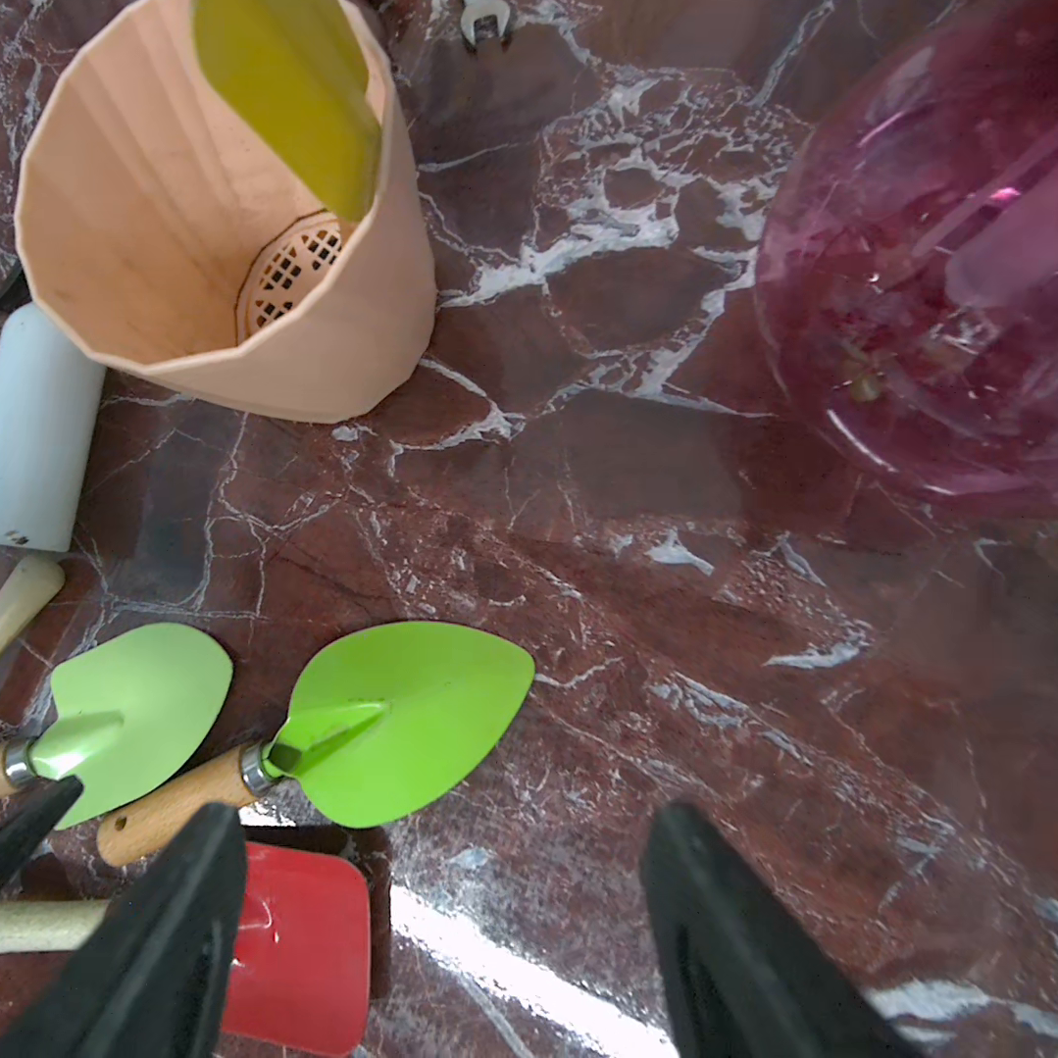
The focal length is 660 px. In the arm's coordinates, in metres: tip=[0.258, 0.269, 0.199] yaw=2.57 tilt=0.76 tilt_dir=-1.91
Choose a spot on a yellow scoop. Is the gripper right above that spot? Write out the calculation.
Yellow scoop: at (277, 50)
Where the gripper would land: (544, 718)
Offset right in the picture ~ -0.045 m
Offset up in the picture ~ 0.151 m
Picture right, in the arm's axes = (cos(yaw), sin(yaw)) = (cos(2.57), sin(2.57)) = (-0.841, 0.541)
Picture up, in the arm's axes = (-sin(yaw), cos(yaw)) = (-0.541, -0.841)
Move = offset right * picture right + offset up * picture up = -0.045 * (-0.841, 0.541) + 0.151 * (-0.541, -0.841) = (-0.044, -0.151) m
Goal = tip + move = (0.258, 0.269) + (-0.044, -0.151) = (0.214, 0.118) m
Length of the move = sqrt((-0.044)**2 + (-0.151)**2) = 0.157 m
Lined up (within 0.02 m)? 0.157 >= 0.02, so no
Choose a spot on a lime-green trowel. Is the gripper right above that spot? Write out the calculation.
Lime-green trowel: at (409, 696)
Where the gripper would land: (544, 718)
Offset right in the picture ~ -0.053 m
Offset up in the picture ~ 0.008 m
Picture right, in the arm's axes = (cos(yaw), sin(yaw)) = (cos(2.57), sin(2.57)) = (-0.841, 0.541)
Picture up, in the arm's axes = (-sin(yaw), cos(yaw)) = (-0.541, -0.841)
Move = offset right * picture right + offset up * picture up = -0.053 * (-0.841, 0.541) + 0.008 * (-0.541, -0.841) = (0.040, -0.035) m
Goal = tip + move = (0.258, 0.269) + (0.040, -0.035) = (0.298, 0.234) m
Length of the move = sqrt(0.040**2 + (-0.035)**2) = 0.053 m
Lined up (within 0.02 m)? 0.053 >= 0.02, so no
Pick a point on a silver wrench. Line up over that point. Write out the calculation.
Silver wrench: at (487, 14)
Where the gripper would land: (544, 718)
Offset right in the picture ~ -0.016 m
Offset up in the picture ~ 0.318 m
Picture right, in the arm's axes = (cos(yaw), sin(yaw)) = (cos(2.57), sin(2.57)) = (-0.841, 0.541)
Picture up, in the arm's axes = (-sin(yaw), cos(yaw)) = (-0.541, -0.841)
Move = offset right * picture right + offset up * picture up = -0.016 * (-0.841, 0.541) + 0.318 * (-0.541, -0.841) = (-0.159, -0.276) m
Goal = tip + move = (0.258, 0.269) + (-0.159, -0.276) = (0.099, -0.007) m
Length of the move = sqrt((-0.159)**2 + (-0.276)**2) = 0.319 m
Already lined up (within 0.02 m)? 0.319 >= 0.02, so no
